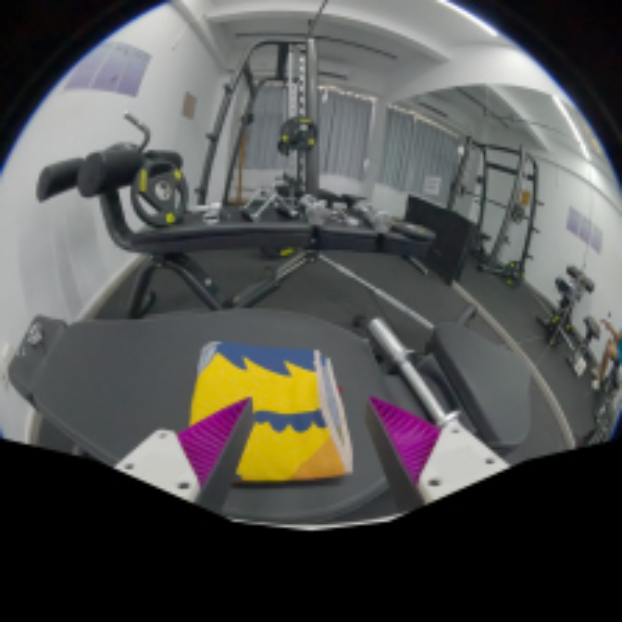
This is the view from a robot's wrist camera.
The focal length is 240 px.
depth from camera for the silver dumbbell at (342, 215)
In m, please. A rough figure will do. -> 0.89 metres
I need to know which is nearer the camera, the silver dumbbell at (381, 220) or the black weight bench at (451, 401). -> The black weight bench
